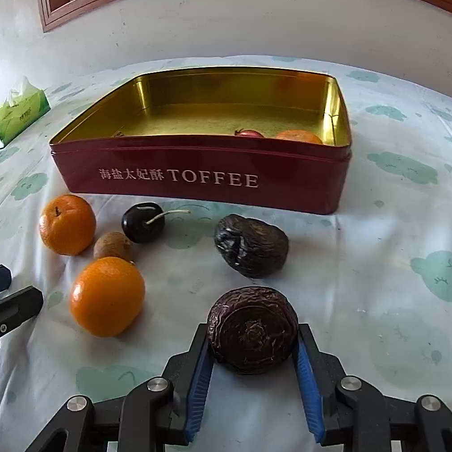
Q1. Quick check: is the wrinkled passion fruit at (251, 246) too wide for fingers that open to 2 centimetres?
A1. Yes.

Q2. In this photo, would you say the wrinkled passion fruit at (251, 246) is down or up from the red TOFFEE tin at (205, 178)?
A2. down

